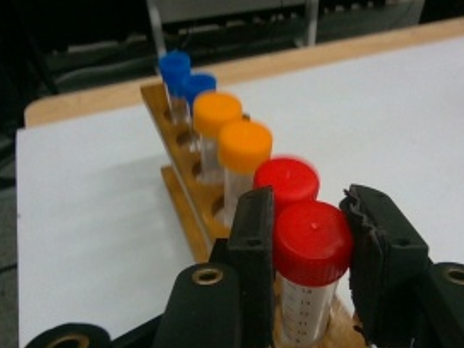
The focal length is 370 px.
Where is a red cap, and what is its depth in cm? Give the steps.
Location: (312, 235)
Opposite edges: (313, 201), (313, 285)
Apparent size = 285 - 201 = 84 px
Actual size ~ 2.1 cm
Distance = focal length * actual size / apparent size = 370 * 2.1 / 84 = 9.2 cm
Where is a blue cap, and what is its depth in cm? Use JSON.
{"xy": [201, 81], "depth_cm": 18.3}
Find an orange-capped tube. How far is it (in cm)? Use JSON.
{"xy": [243, 139], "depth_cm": 14.4}
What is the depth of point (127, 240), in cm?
26.6
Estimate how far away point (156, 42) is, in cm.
158.9
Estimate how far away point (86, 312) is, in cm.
22.3
